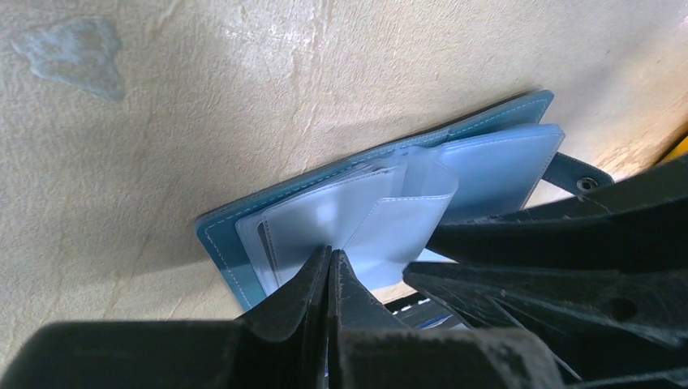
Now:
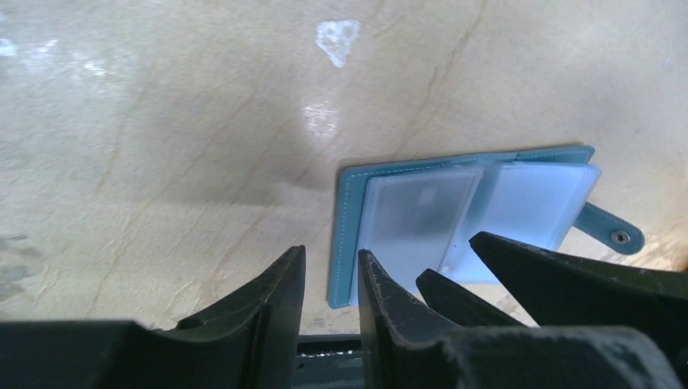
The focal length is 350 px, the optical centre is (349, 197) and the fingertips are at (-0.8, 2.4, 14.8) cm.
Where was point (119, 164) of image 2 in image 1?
out of view
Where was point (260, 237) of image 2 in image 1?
[128, 314]
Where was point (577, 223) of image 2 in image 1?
[545, 176]
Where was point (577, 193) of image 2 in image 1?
[535, 156]
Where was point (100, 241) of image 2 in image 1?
out of view
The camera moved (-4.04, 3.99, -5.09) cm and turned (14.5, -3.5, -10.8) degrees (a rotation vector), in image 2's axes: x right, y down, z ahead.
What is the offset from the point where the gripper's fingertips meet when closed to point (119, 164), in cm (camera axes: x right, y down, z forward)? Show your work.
Match in image 1: out of view, so can't triangulate
Estimated depth ≈ 12.9 cm
Right of the camera = (x − centre x) × depth ÷ focal length = (119 − 349) × 12.9 ÷ 350 = -8.5 cm
Down from the camera = (y − centre y) × depth ÷ focal length = (164 − 197) × 12.9 ÷ 350 = -1.2 cm
Offset = (right, down, depth) − fingertips = (-8.5, -1.2, 12.9) − (-0.8, 2.4, 14.8) = (-7.7, -3.6, -1.9) cm
Between the fingers? no
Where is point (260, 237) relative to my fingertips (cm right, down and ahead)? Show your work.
Match in image 1: (128, 314)
Lens distortion: small
Corrected for the turn = (128, 314) rotated by (-14.5, 3.5, 10.8) degrees = (107, 369)
Shift in x = 107 − 260 = -153 px
Pixels from centre = 107 − 349 = -242 px
Depth = (focal length × move right − pixels from centre × move ahead) ÷ shift = (350 × (-4.04) − (-242) × (-5.09)) ÷ (-153) = (-1414 − 1231.78) ÷ (-153) = -2645.78 ÷ (-153) = 17.3 cm
Right of the camera = (x − centre x) × depth ÷ focal length = (260 − 349) × 17.3 ÷ 350 = -4.4 cm
Down from the camera = (y − centre y) × depth ÷ focal length = (237 − 197) × 17.3 ÷ 350 = 2.0 cm
Offset = (right, down, depth) − fingertips = (-4.4, 2.0, 17.3) − (-0.8, 2.4, 14.8) = (-3.6, -0.4, 2.5) cm
Between the fingers? no
